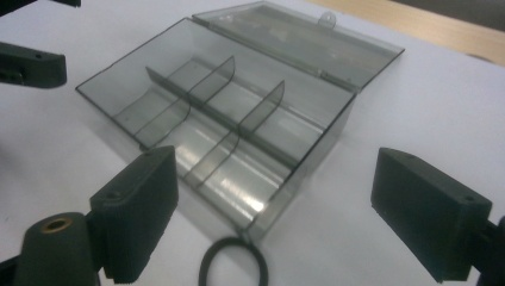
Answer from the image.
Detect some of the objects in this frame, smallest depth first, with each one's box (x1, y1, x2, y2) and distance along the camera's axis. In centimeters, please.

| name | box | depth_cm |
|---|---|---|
| black rubber ring | [199, 237, 268, 286] | 17.0 |
| clear plastic compartment box | [77, 2, 403, 240] | 24.3 |

